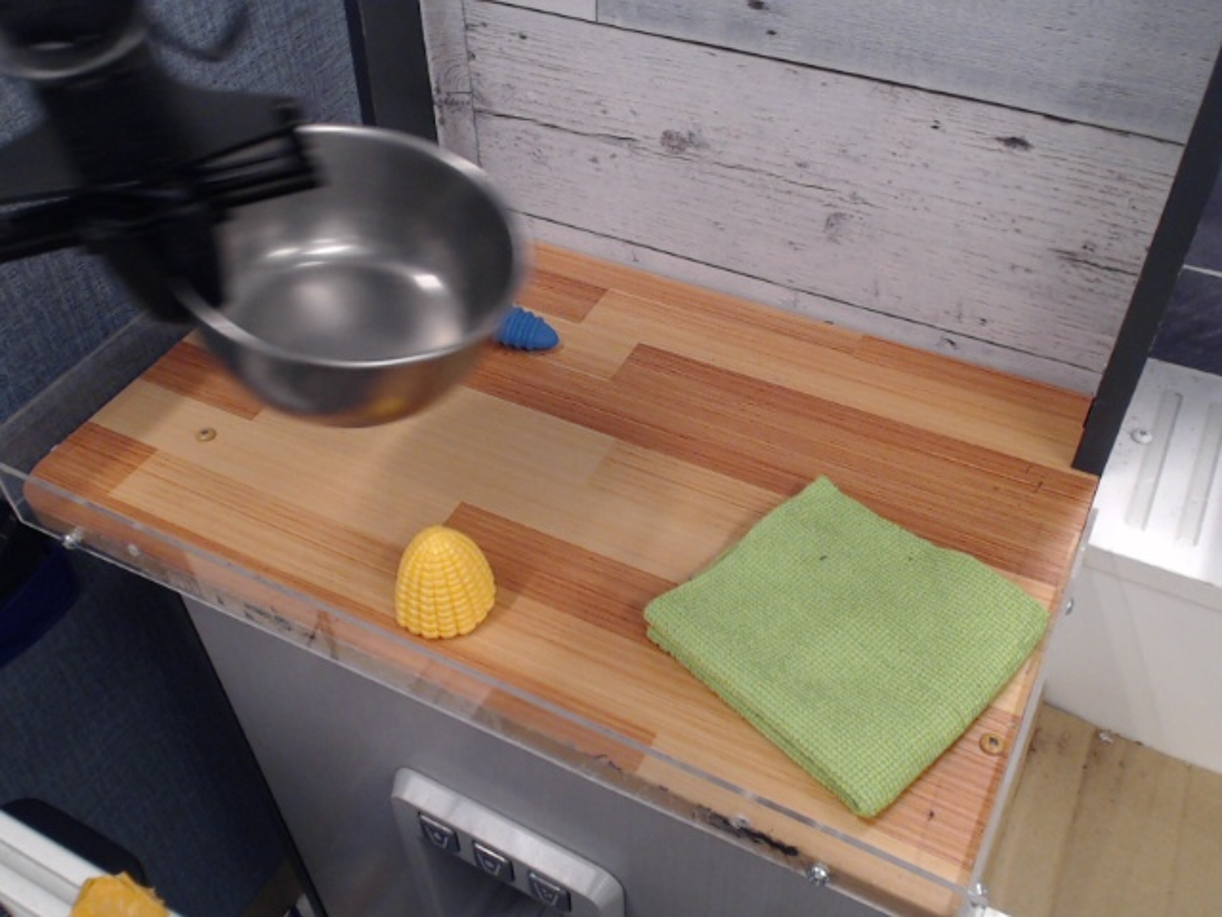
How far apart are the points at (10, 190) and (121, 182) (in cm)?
3.0
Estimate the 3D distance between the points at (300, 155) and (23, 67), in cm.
8.5
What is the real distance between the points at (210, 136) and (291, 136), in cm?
2.3
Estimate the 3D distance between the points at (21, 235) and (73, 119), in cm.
5.2
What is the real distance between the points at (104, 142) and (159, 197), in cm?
3.4
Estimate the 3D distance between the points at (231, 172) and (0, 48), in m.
0.076
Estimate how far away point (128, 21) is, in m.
0.295
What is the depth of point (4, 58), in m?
0.288
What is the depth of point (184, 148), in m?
0.335
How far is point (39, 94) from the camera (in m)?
0.297
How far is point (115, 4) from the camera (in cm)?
29.1
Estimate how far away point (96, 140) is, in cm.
31.5
